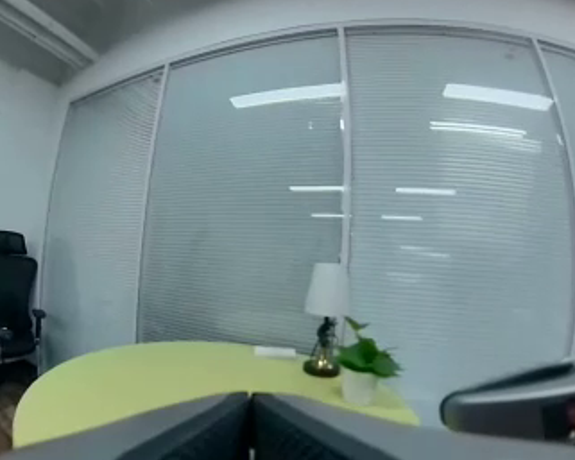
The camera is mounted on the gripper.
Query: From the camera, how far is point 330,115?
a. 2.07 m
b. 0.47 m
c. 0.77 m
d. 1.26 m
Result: d
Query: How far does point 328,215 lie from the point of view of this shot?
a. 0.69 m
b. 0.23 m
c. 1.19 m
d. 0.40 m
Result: c
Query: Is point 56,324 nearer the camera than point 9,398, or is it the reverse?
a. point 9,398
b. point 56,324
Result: a
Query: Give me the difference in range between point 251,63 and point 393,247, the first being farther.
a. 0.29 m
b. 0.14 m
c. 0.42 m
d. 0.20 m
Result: a
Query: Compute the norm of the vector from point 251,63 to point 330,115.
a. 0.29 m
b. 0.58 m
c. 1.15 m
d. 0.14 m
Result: b
